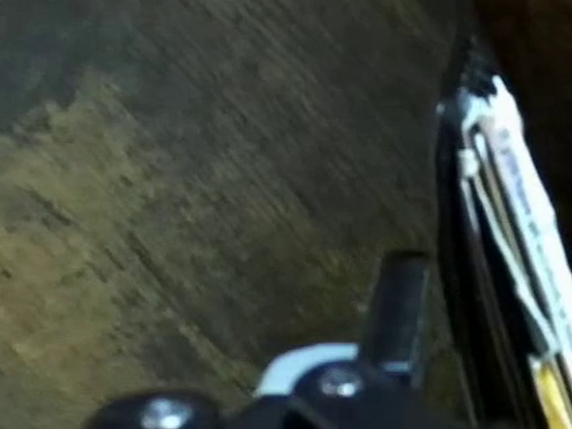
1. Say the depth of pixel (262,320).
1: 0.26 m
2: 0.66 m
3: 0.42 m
1
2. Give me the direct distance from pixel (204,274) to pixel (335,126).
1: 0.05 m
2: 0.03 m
1
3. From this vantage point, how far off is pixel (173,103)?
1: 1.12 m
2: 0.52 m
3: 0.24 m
3
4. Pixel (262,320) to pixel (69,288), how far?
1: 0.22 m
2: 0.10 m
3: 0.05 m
3
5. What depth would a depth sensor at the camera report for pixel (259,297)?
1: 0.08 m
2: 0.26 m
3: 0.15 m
2
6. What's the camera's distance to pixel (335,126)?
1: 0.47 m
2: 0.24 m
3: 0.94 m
2
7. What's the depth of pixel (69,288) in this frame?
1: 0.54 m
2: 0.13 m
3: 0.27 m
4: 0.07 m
3
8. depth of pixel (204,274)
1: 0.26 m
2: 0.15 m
1
